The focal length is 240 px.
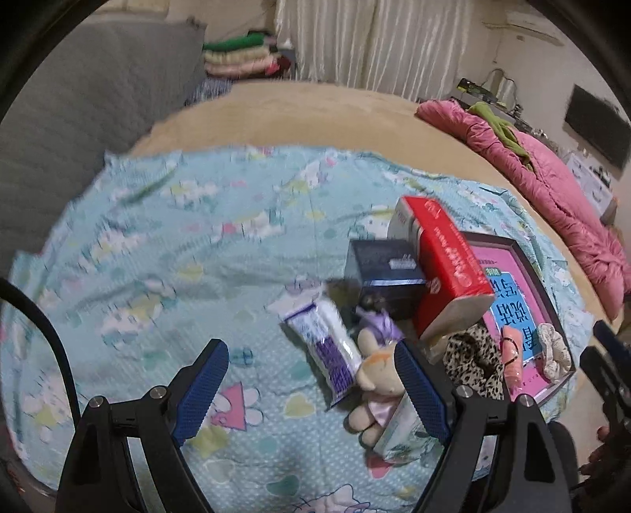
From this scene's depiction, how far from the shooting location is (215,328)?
0.24 meters

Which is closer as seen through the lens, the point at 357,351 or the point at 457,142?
the point at 357,351

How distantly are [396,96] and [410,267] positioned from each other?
1.75 meters

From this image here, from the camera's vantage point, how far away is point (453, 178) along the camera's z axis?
54.4 cm

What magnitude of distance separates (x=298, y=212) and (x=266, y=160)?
0.19 metres

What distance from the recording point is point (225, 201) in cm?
38.4

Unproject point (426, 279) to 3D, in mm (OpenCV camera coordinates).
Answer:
(124, 4, 245)

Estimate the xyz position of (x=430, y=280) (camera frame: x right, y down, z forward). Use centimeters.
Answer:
(12.6, 0.5, 23.8)

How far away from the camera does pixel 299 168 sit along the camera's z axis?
465 mm

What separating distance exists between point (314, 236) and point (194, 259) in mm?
175

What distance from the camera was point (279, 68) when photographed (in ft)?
4.17

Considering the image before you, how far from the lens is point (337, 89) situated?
1.17 meters

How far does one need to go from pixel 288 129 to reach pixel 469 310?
2.116ft

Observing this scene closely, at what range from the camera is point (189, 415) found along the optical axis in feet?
0.22

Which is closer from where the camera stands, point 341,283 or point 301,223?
point 341,283

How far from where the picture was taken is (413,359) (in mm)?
94

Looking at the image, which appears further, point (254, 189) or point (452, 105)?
point (452, 105)

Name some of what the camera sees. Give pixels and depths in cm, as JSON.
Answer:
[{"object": "light-blue cartoon-print sheet", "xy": [166, 253], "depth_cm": 29.2}, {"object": "plush doll", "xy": [379, 375], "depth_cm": 19.3}, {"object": "white-and-purple packet", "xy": [329, 347], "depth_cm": 22.1}]
